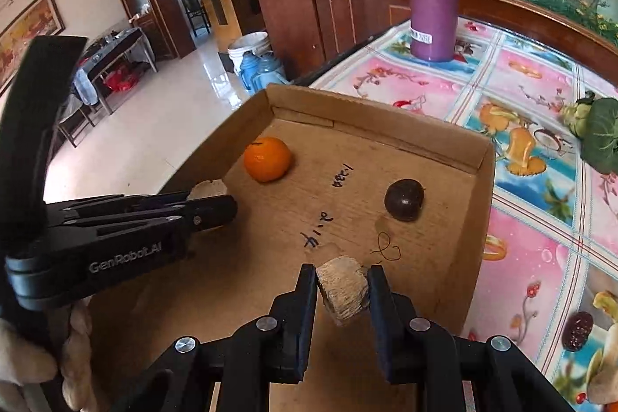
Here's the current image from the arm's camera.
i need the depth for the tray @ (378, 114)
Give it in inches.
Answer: 7.6 in
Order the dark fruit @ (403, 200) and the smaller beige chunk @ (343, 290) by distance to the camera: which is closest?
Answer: the smaller beige chunk
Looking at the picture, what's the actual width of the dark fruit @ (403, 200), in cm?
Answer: 2.5 cm
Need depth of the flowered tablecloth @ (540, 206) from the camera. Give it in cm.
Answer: 16.8 cm
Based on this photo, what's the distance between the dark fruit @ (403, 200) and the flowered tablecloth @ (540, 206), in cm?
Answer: 11.9 cm
